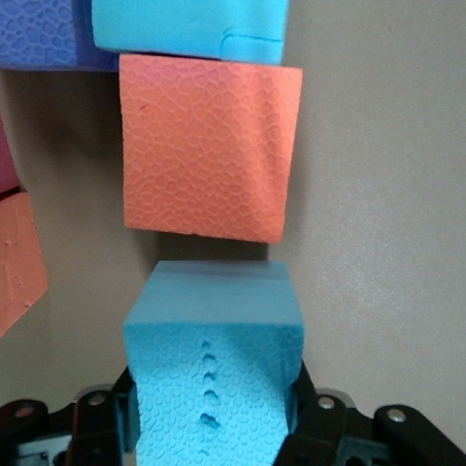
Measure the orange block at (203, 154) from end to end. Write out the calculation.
True size ≈ 5.7 cm
Endpoints: (196, 233), (212, 61)
Size in pixels = sqrt((212 - 196)^2 + (233 - 61)^2) = 173 px
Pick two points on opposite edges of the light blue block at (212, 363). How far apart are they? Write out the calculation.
True size ≈ 5.7 cm
Endpoints: (128, 363), (300, 363)
Size in pixels = 300 - 128 = 172 px
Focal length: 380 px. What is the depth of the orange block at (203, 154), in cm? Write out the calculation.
Distance = focal length * true size / size in pixels = 380 * 5.7 / 173 = 12.5 cm
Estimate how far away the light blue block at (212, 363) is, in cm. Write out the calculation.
Distance = focal length * true size / size in pixels = 380 * 5.7 / 172 = 12.6 cm
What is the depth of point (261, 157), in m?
0.126
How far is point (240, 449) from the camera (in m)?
0.131
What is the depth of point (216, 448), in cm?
13.1
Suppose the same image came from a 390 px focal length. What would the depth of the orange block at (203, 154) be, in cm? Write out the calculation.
Distance = focal length * true size / size in pixels = 390 * 5.7 / 173 = 12.8 cm
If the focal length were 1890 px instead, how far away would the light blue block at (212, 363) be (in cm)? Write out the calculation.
Distance = focal length * true size / size in pixels = 1890 * 5.7 / 172 = 62.6 cm
